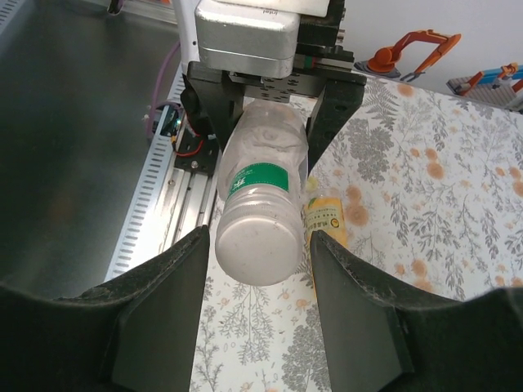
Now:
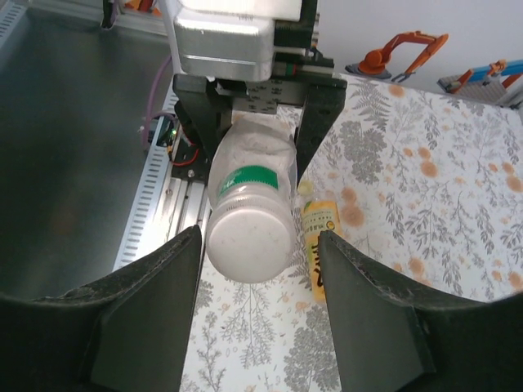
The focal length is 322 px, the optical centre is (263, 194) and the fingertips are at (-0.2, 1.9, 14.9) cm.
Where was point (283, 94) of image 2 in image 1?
[299, 86]
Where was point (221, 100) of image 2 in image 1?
[235, 88]
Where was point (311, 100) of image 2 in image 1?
[329, 95]
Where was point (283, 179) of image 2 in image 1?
[293, 176]
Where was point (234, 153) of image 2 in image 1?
[245, 147]
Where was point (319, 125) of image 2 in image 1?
[334, 120]
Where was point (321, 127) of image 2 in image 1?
[336, 122]
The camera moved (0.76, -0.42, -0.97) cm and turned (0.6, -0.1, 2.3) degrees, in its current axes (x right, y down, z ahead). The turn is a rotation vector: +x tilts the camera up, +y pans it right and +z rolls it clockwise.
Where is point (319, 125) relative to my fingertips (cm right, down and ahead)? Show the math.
In image 1: (334, 120)
Lens distortion: too large to triangulate
Estimated depth ≈ 20.7 cm
Right of the camera = (x − centre x) × depth ÷ focal length = (319 − 263) × 20.7 ÷ 322 = 3.6 cm
Down from the camera = (y − centre y) × depth ÷ focal length = (125 − 194) × 20.7 ÷ 322 = -4.4 cm
From the fingertips = (right, down, depth) − fingertips = (3.6, -4.4, 20.7) − (-0.2, 1.9, 14.9) = (3.8, -6.3, 5.8) cm
Is that point where the fingertips would close? no
